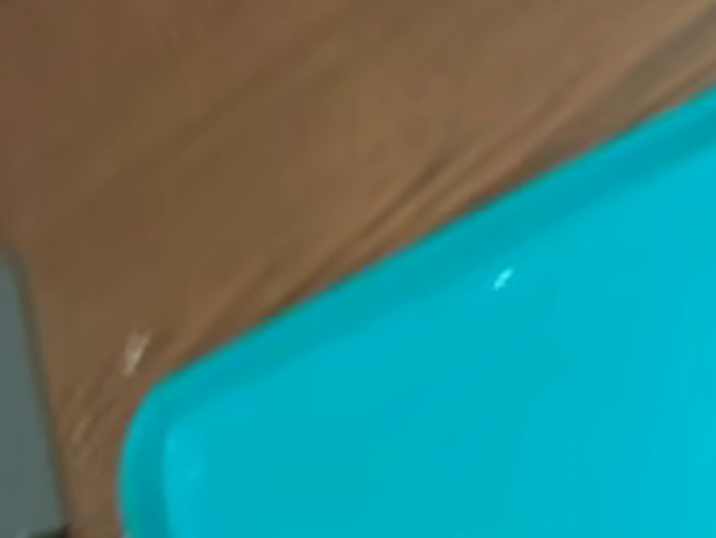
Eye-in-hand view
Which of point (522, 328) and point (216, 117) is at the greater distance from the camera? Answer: Point (216, 117)
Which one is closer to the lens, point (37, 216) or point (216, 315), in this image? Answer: Point (216, 315)
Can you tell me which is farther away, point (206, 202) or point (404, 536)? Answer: Point (206, 202)
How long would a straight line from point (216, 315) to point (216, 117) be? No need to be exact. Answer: Roughly 4 inches
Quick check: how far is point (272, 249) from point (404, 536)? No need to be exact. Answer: Roughly 6 inches
